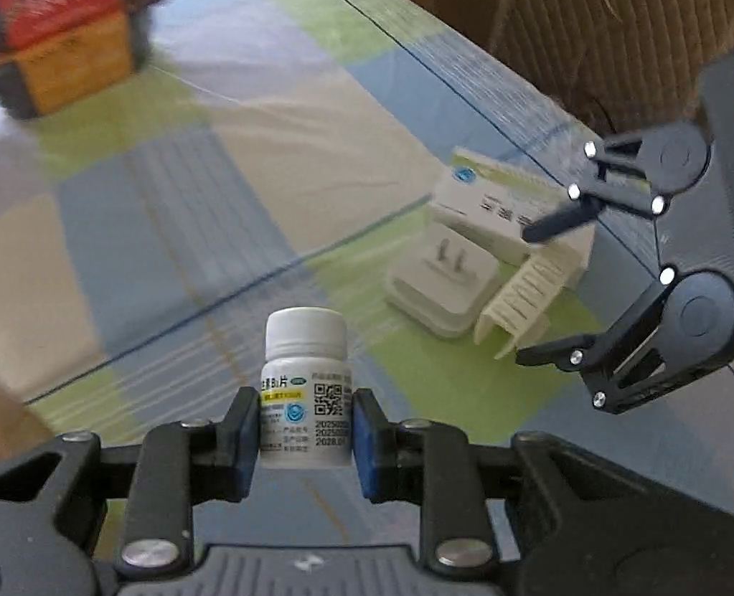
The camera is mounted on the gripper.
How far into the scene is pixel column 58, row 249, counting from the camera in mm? 340
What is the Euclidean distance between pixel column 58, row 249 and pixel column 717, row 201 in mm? 410
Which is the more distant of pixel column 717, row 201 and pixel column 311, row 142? pixel column 311, row 142
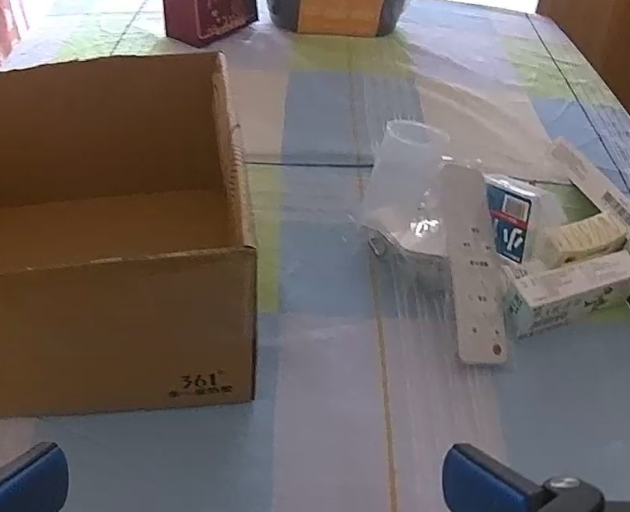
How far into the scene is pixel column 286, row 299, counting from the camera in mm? 398
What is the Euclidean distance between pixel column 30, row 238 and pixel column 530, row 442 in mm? 391
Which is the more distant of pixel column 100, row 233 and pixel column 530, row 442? pixel column 100, row 233
